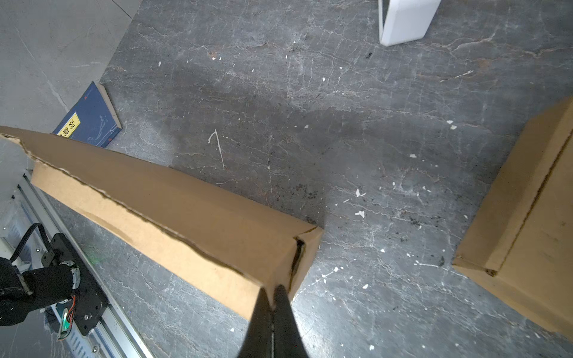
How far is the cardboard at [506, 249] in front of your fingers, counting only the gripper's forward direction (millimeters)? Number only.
61

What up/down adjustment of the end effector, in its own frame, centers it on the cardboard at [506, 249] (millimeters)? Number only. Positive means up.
-36

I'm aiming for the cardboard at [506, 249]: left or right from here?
right

